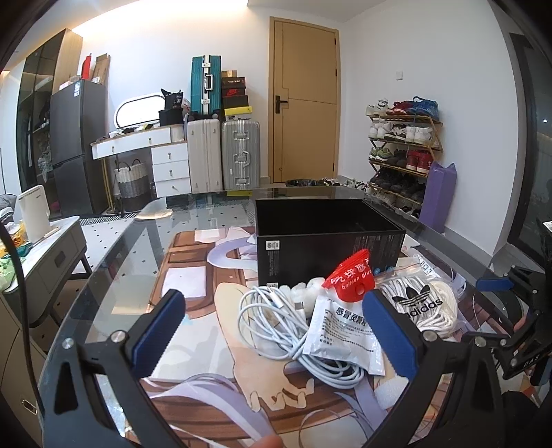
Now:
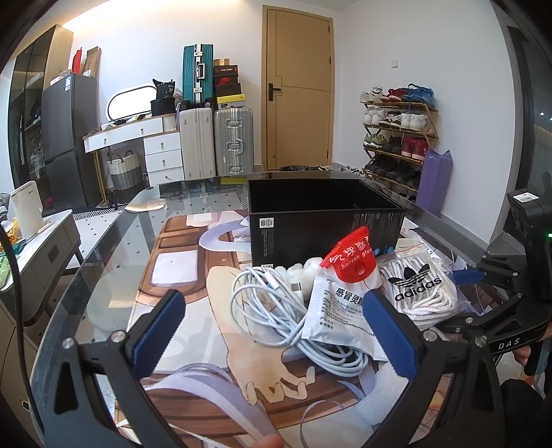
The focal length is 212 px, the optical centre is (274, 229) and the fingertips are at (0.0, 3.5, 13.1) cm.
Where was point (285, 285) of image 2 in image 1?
[289, 305]
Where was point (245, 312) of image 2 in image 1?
[251, 327]
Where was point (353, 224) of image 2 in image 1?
[355, 246]
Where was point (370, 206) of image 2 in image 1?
[371, 228]
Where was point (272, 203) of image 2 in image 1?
[277, 224]
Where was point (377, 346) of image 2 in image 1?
[373, 361]
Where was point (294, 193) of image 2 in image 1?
[299, 213]
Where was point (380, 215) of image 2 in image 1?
[380, 237]
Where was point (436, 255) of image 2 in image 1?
[435, 273]
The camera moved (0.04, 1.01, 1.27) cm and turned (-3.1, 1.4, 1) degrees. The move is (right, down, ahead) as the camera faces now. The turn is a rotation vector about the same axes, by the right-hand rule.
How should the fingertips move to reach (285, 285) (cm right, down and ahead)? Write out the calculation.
Same point in image 1: (289, 305)
Lens distortion: small
Corrected for the turn = (289, 305) rotated by (3.1, -1.4, -1) degrees = (285, 292)
Disparity in y = 292 - 285 = 7 px, too small to triangulate
Estimated depth ≈ 16.1 cm
Right of the camera ≈ 0.8 cm
Down from the camera ≈ 4.4 cm
Offset = (right, down, depth) - fingertips = (0.8, 4.4, 16.1) - (0.0, 3.5, 13.1) = (0.8, 0.9, 3.0) cm
Is that point where the fingertips would close? no
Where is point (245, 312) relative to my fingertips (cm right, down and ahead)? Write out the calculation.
Same point in image 1: (251, 327)
Lens distortion: small
Corrected for the turn = (251, 327) rotated by (3.1, -1.4, -1) degrees = (248, 314)
Disparity in x = 248 - 245 = 3 px, too small to triangulate
Estimated depth ≈ 17.7 cm
Right of the camera ≈ -2.6 cm
Down from the camera ≈ 7.4 cm
Offset = (right, down, depth) - fingertips = (-2.6, 7.4, 17.7) - (0.0, 3.5, 13.1) = (-2.6, 3.9, 4.6) cm
Is that point where the fingertips would close? no
